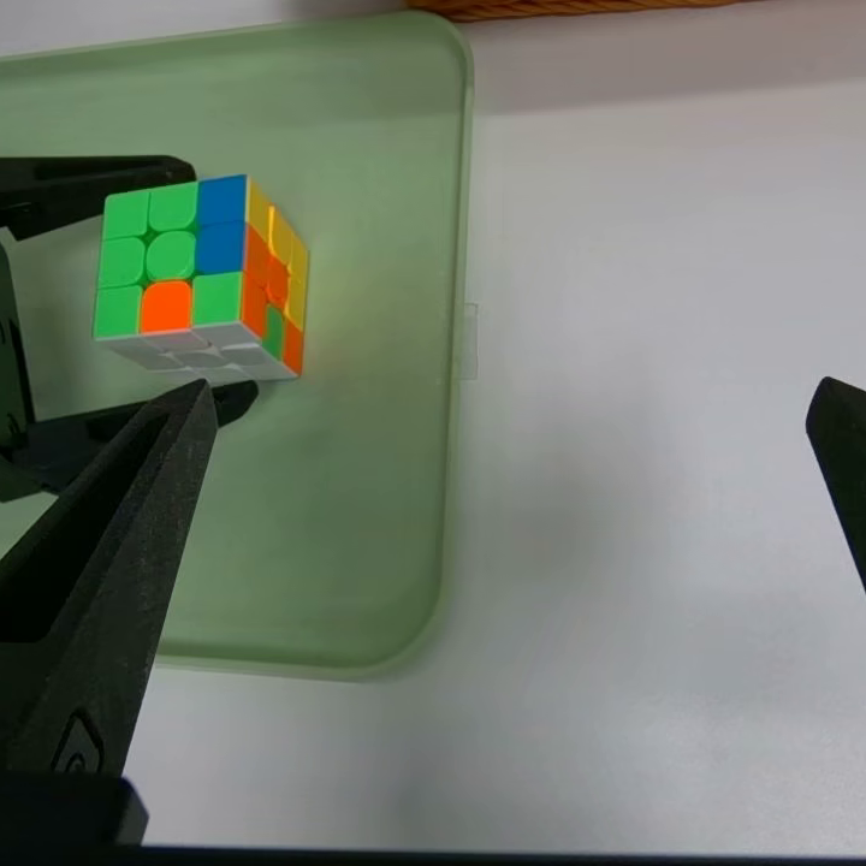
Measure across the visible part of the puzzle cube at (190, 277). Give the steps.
Real size ≈ 7.6 cm
Opposite edges: (98, 272), (306, 284)
Size in the image = √((306 - 98)² + (284 - 272)²) = 208 px
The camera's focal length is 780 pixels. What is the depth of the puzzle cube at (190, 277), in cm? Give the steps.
Depth = focal length × real size / size in the image = 780 × 7.6 / 208 = 28.5 cm
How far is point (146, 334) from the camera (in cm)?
26.2
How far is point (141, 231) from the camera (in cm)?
27.1
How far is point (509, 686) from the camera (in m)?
0.27
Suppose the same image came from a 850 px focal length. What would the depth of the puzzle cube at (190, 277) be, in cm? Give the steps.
Depth = focal length × real size / size in the image = 850 × 7.6 / 208 = 31.1 cm
